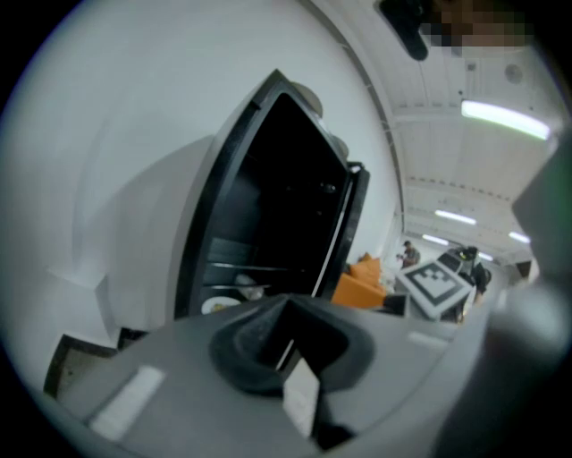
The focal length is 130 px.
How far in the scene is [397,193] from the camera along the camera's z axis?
2.78 metres

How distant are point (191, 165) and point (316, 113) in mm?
434

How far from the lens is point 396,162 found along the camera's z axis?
2075mm

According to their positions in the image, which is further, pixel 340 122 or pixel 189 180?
pixel 340 122

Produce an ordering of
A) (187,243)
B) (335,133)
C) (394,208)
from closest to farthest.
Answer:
(187,243) → (335,133) → (394,208)

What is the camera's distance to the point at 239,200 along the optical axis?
49.9 centimetres

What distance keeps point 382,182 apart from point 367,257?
1.19 meters

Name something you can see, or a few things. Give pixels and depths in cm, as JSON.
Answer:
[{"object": "plate", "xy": [220, 304], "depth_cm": 37.2}]

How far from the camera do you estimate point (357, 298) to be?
108.0 cm

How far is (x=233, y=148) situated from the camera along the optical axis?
0.16 metres

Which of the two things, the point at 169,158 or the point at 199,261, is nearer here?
the point at 199,261

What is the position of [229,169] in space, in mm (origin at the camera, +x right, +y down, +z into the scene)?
(-80, -81, 166)

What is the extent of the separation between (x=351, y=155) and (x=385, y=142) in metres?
1.38

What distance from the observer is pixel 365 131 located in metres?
1.16

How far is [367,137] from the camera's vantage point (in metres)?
1.21

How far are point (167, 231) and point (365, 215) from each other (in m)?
1.78

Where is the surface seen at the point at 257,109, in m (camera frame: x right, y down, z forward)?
(-0.047, -0.185, 0.165)

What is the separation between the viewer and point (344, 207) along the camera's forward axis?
1.346 ft
